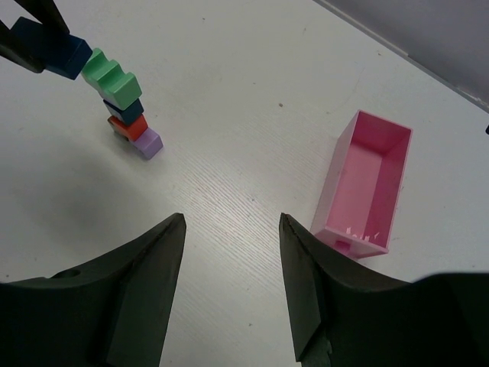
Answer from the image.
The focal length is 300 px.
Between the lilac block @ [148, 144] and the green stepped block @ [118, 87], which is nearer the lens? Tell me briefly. The nearer one is the green stepped block.
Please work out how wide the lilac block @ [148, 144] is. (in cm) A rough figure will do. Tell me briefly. The lilac block @ [148, 144]: about 3 cm.
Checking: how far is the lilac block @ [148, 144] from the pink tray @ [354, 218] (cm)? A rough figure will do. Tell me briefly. 29 cm
